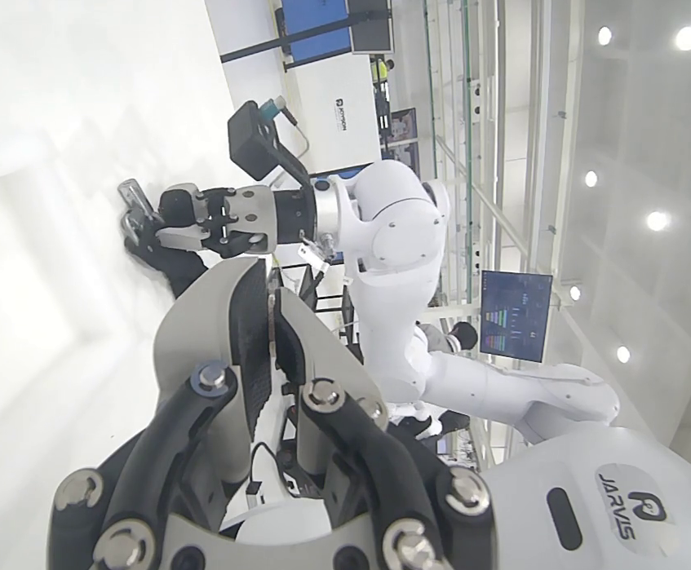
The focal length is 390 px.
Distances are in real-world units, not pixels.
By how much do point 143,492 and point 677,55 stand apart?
4800 millimetres

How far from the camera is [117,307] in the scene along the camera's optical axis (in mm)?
253

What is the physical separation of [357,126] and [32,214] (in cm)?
429.3

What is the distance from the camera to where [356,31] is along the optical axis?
222.5 cm

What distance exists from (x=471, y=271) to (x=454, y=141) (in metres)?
1.740

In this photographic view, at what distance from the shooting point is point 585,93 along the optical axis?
4.449m

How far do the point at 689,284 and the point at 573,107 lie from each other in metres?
2.074

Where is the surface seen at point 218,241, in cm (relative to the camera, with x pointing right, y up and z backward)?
(-12.4, 4.3, -37.2)

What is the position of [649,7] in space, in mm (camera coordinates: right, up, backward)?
(2606, 2365, -3585)

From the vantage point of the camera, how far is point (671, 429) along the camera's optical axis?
168.77 inches

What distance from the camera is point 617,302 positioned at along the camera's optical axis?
464.5cm

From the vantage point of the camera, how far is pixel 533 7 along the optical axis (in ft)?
14.336

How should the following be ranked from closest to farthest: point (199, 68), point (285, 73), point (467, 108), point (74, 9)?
1. point (74, 9)
2. point (199, 68)
3. point (285, 73)
4. point (467, 108)

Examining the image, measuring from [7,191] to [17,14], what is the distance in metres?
0.146

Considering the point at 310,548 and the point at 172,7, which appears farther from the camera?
the point at 172,7

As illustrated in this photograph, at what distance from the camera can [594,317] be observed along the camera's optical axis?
4.993 m

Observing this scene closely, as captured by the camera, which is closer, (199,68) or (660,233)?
(199,68)

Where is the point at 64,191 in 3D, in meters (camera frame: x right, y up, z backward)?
(-0.178, 0.061, -0.217)

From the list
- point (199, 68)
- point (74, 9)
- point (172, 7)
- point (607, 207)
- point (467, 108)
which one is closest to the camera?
point (74, 9)

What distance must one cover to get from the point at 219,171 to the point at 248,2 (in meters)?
3.399

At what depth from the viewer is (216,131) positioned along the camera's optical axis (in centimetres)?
59.7

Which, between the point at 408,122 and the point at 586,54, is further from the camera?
the point at 408,122

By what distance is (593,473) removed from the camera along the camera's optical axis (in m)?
0.475
